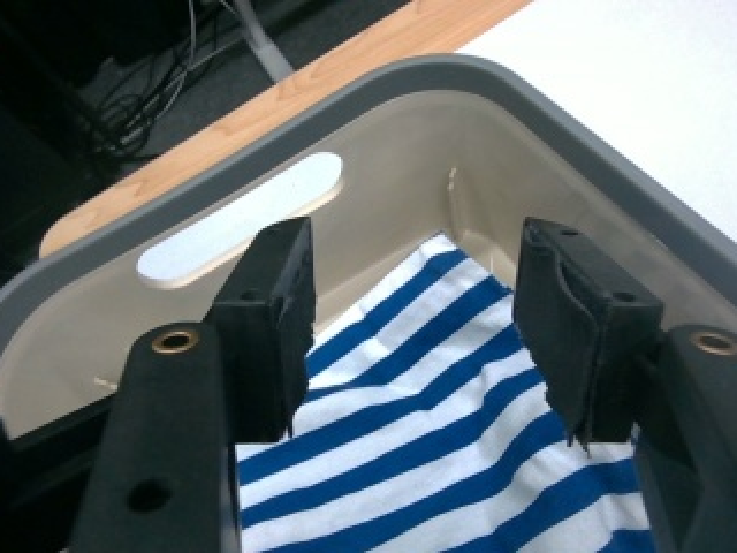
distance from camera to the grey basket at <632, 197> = 12.4cm
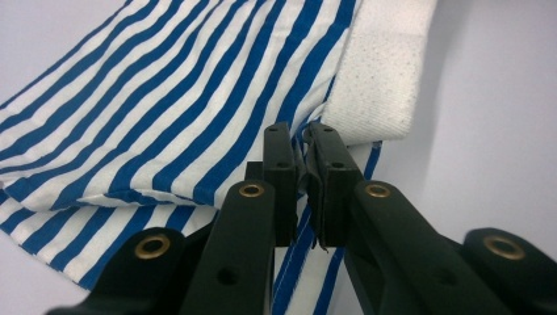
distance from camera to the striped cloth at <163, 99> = 15.8cm
